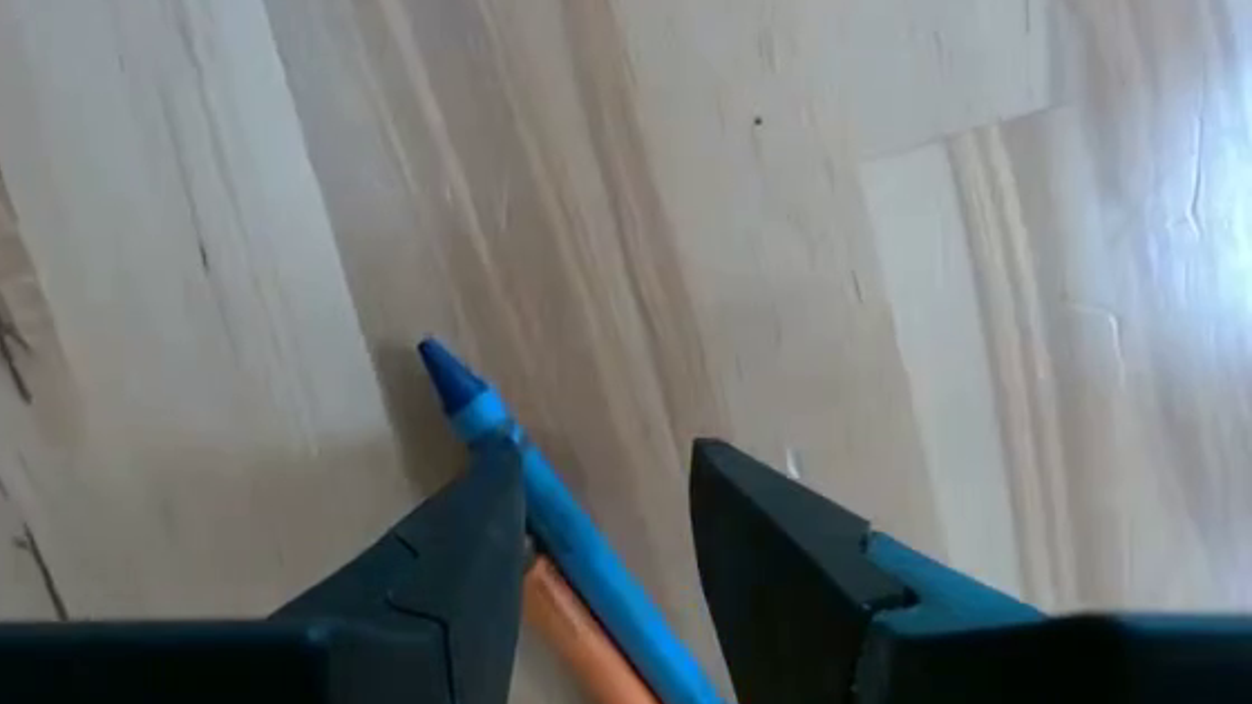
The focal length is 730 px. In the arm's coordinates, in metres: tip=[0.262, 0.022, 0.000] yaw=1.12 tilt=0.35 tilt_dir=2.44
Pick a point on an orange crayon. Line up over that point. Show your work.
Orange crayon: pixel (591, 669)
Where the gripper would land: (606, 452)
Error right in the image ~ -0.003 m
Error up in the image ~ -0.036 m
Image right, in the arm's axes = (cos(yaw), sin(yaw)) = (cos(1.12), sin(1.12)) = (0.436, 0.900)
Image up, in the arm's axes = (-sin(yaw), cos(yaw)) = (-0.900, 0.436)
Move = error right * image right + error up * image up = -0.003 * (0.436, 0.900) + (-0.036) * (-0.900, 0.436) = (0.031, -0.018) m
Goal = tip + move = (0.262, 0.022) + (0.031, -0.018) = (0.293, 0.004) m
Distance to move = sqrt(0.031**2 + (-0.018)**2) = 0.036 m
Lined up before the move (within 0.02 m)? 0.036 >= 0.02, so no
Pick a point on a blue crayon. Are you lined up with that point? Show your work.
Blue crayon: pixel (560, 526)
Where the gripper would land: (606, 452)
Error right in the image ~ -0.008 m
Error up in the image ~ -0.011 m
Image right, in the arm's axes = (cos(yaw), sin(yaw)) = (cos(1.12), sin(1.12)) = (0.436, 0.900)
Image up, in the arm's axes = (-sin(yaw), cos(yaw)) = (-0.900, 0.436)
Move = error right * image right + error up * image up = -0.008 * (0.436, 0.900) + (-0.011) * (-0.900, 0.436) = (0.006, -0.012) m
Goal = tip + move = (0.262, 0.022) + (0.006, -0.012) = (0.268, 0.010) m
Distance to move = sqrt(0.006**2 + (-0.012)**2) = 0.013 m
Lined up (within 0.02 m)? 0.013 < 0.02, so yes
